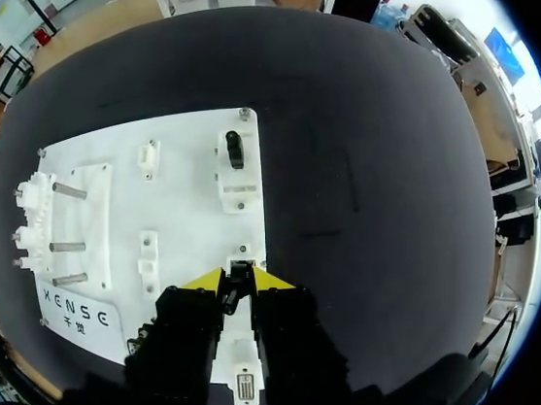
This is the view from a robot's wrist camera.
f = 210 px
**Estimate depth: the socket block near [243, 251].**
15.0cm

**Estimate depth: the spot at [237, 181].**
13.9cm

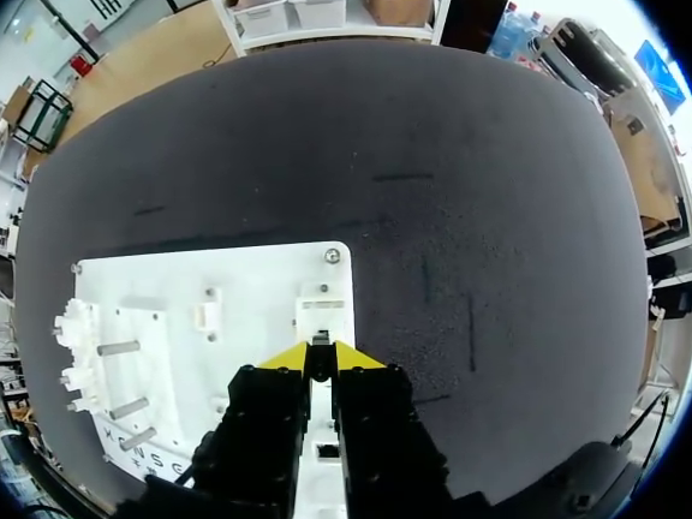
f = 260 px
**Estimate depth: the spot at [185, 180].**
17.6cm

**Estimate depth: the socket block near [320, 303].**
13.5cm

